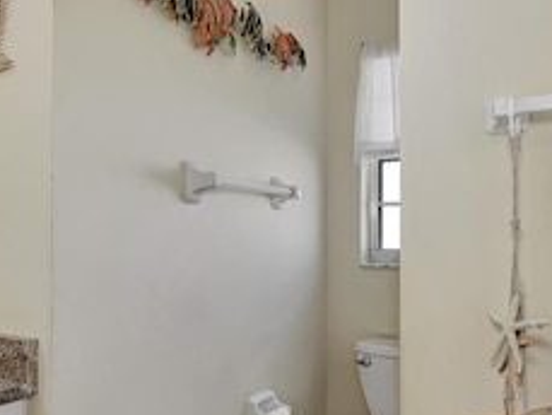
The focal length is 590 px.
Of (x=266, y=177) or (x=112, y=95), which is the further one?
(x=266, y=177)

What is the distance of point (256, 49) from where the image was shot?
86.7 inches

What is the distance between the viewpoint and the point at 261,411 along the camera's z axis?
6.87 ft

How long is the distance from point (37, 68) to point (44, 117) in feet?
0.40

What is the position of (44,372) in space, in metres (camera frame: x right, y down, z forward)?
(-0.56, 0.39, 1.34)

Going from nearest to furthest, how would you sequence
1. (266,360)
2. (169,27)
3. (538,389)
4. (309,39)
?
(538,389), (169,27), (266,360), (309,39)

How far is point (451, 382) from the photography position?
102 cm

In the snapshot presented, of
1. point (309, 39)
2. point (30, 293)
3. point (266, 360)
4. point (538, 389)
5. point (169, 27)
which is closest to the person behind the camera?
point (538, 389)

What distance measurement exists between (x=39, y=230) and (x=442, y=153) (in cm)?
90

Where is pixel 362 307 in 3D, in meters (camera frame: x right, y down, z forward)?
(0.37, 0.46, 2.70)

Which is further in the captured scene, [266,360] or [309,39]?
[309,39]

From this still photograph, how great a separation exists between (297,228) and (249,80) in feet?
2.18

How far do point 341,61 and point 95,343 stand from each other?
6.02ft

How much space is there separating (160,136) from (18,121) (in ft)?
1.40

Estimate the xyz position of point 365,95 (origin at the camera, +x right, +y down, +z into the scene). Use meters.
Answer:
(0.37, -0.48, 2.69)

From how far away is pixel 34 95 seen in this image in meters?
1.38

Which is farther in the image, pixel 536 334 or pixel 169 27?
pixel 169 27

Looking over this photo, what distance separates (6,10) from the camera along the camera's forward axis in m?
1.44

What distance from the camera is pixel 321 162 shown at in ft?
8.99

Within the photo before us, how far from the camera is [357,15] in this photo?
109 inches

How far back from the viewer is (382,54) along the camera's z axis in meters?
2.67

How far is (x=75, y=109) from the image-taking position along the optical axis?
142 centimetres

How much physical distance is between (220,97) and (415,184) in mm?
1085
